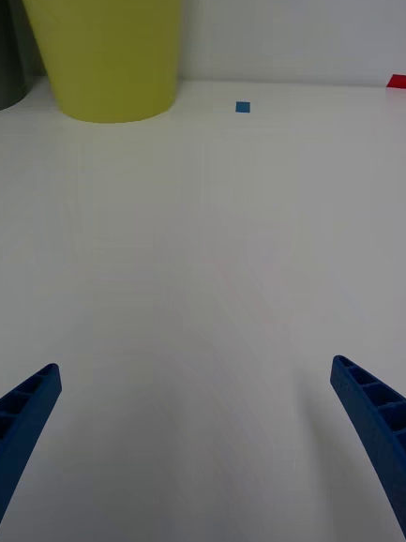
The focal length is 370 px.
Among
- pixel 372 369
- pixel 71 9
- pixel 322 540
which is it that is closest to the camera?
pixel 322 540

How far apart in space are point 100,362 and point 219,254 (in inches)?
4.62

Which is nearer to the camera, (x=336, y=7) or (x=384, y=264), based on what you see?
(x=384, y=264)

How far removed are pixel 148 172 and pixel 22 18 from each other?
34.7 centimetres

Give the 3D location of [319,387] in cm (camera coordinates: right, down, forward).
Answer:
(6.3, 6.3, 20.1)

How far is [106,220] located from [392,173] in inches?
11.41

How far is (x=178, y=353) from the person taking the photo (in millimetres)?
213

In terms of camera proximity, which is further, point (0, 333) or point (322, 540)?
point (0, 333)

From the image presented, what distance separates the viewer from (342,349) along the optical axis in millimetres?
220

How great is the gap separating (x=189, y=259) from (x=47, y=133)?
270mm

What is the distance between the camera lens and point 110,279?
25.3 centimetres

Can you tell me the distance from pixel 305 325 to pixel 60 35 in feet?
1.238

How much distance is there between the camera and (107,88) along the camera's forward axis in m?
0.411

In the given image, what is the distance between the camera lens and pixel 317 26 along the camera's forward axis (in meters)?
0.517

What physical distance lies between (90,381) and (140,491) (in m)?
0.062

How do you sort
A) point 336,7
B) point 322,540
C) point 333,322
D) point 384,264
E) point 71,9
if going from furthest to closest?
1. point 336,7
2. point 71,9
3. point 384,264
4. point 333,322
5. point 322,540

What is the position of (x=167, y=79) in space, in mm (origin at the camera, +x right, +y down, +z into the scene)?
(-44, -235, 445)

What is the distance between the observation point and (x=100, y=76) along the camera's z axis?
1.313 ft

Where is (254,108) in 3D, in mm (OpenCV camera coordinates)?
(69, -218, 490)

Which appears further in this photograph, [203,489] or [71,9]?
[71,9]

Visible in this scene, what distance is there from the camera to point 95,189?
0.334m

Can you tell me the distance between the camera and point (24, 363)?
0.670ft

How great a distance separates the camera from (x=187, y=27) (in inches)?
20.33
